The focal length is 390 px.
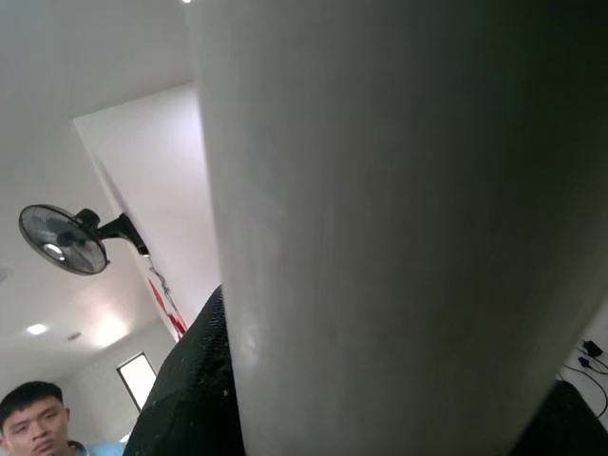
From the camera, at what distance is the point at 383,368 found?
5.4 cm

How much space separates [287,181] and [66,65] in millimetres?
1015

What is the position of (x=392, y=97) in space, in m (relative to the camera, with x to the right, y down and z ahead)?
(0.009, -0.014, 0.042)

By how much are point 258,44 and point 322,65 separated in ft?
0.066

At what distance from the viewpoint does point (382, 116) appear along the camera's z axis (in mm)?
43

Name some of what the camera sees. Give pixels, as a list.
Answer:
- person (33,424)
- wall fan (63,238)

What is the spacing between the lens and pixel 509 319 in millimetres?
53

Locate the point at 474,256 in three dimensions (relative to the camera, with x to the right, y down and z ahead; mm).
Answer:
(21, 4, 48)

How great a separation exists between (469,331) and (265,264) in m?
0.030

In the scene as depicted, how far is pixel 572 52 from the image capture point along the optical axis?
0.134 feet

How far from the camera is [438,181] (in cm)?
4.4

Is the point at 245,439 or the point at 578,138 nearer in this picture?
the point at 578,138

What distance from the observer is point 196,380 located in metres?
0.064

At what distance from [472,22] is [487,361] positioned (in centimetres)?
4.4

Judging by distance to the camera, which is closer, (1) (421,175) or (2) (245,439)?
(1) (421,175)

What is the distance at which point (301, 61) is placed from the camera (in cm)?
4.0

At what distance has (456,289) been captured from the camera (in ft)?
0.164
